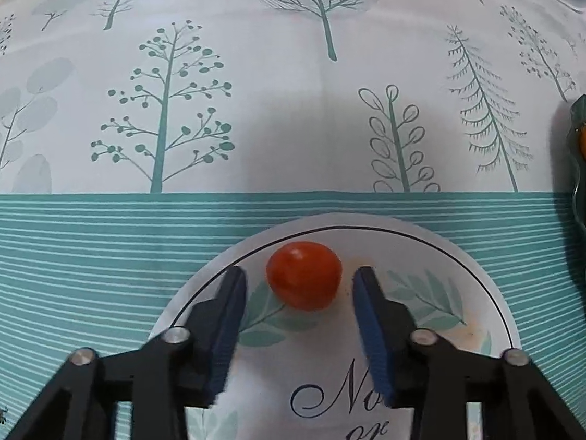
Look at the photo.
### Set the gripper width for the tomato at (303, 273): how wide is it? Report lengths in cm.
~3.0cm

